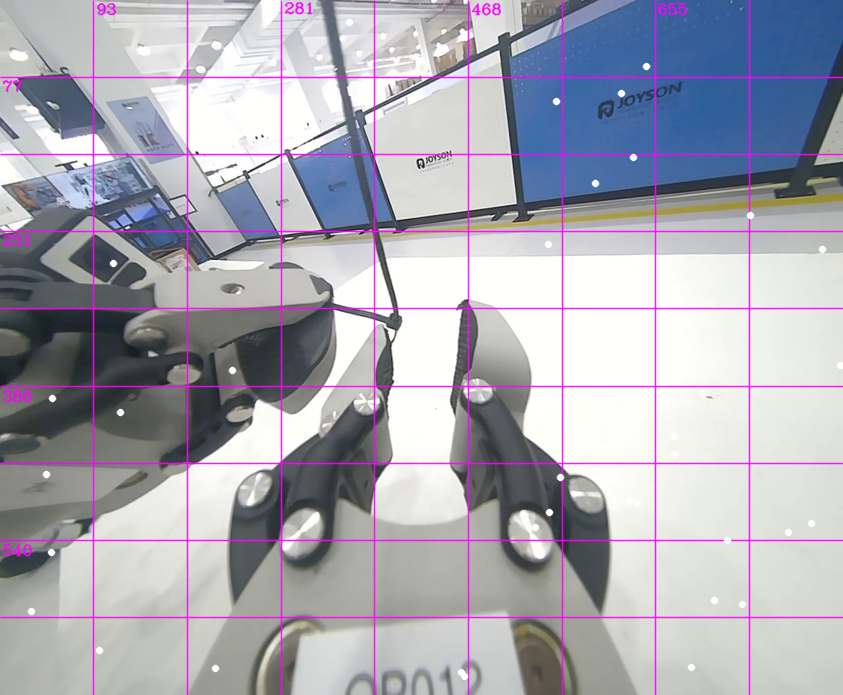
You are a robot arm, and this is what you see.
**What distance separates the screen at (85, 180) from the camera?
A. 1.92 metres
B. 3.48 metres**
B

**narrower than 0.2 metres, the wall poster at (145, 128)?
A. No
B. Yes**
A

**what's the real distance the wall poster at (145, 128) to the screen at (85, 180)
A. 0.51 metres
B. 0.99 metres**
B

